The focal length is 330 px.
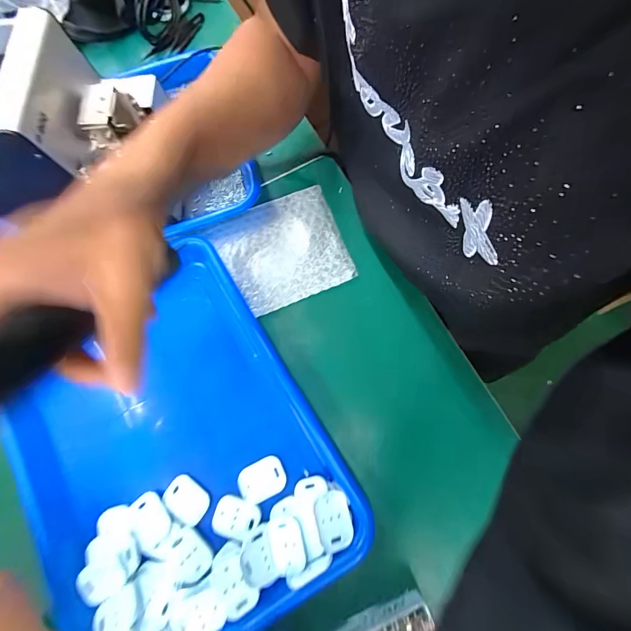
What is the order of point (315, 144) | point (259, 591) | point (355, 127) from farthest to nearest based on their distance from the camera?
1. point (315, 144)
2. point (355, 127)
3. point (259, 591)

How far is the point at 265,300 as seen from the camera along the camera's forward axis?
343mm

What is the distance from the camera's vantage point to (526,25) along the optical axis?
0.327 ft

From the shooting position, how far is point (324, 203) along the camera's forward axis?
36.9cm

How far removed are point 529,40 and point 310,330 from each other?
0.273 meters

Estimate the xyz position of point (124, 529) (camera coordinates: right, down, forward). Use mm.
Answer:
(-164, 184, 288)

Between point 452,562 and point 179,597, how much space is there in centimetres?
21.7

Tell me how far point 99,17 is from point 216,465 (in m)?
0.624

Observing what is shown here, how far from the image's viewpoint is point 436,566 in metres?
0.264

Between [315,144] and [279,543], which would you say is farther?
[315,144]

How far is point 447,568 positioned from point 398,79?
0.335 metres

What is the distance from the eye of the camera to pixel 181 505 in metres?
0.293

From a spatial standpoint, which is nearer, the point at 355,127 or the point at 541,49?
the point at 541,49

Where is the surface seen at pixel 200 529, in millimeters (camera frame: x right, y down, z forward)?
(-98, 182, 285)

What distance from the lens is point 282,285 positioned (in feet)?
1.136

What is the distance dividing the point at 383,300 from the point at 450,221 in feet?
0.480

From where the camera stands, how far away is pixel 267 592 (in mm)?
258

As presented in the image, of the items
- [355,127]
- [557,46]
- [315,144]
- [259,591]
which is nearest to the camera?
[557,46]

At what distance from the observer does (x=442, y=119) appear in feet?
0.470

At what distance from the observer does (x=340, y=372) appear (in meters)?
0.333

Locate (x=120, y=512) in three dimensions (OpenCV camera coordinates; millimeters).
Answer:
(-170, 172, 291)

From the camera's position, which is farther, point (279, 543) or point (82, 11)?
point (82, 11)
